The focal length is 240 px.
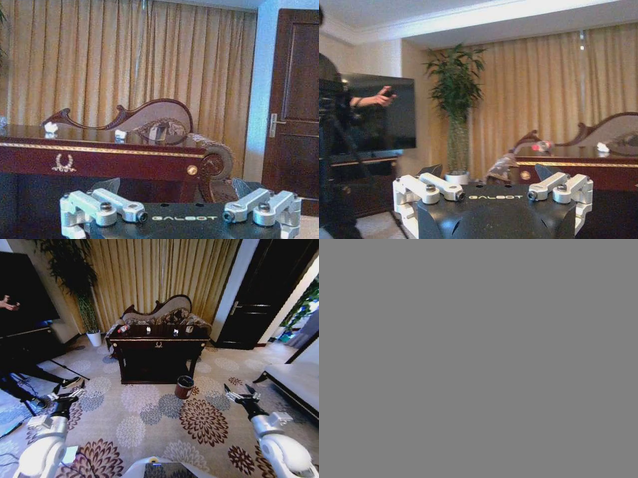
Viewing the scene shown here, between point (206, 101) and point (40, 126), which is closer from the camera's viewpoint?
point (40, 126)

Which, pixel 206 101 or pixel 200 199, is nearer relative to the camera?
pixel 200 199

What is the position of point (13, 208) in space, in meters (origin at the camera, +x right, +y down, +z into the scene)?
(-0.869, 0.527, 1.403)

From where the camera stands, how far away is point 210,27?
124.73 inches

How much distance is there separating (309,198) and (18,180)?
2.49 m

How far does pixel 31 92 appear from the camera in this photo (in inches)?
117.84

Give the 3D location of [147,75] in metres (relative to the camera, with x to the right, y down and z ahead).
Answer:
(-0.154, -0.564, 3.102)

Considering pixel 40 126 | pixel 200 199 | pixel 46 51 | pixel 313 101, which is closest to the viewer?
pixel 40 126

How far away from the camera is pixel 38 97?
3003 mm

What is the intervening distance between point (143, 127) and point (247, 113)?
65.34 inches

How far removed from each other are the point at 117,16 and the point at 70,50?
0.73 m

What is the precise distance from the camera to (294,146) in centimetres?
227.1

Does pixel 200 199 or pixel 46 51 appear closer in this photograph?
pixel 200 199

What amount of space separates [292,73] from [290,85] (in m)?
0.12

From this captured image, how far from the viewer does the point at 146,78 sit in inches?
122.41

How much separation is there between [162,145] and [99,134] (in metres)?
0.36

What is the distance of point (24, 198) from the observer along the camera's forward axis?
4.656ft

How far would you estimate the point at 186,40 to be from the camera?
3.15m

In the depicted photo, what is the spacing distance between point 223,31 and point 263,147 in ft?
5.53

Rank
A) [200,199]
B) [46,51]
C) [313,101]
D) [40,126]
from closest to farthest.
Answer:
[40,126] → [200,199] → [313,101] → [46,51]

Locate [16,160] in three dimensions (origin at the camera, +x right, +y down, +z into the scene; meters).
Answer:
(-0.583, 0.168, 0.966)

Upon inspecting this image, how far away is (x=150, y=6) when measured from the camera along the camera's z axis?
3.08 meters

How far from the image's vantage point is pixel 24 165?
97.1cm
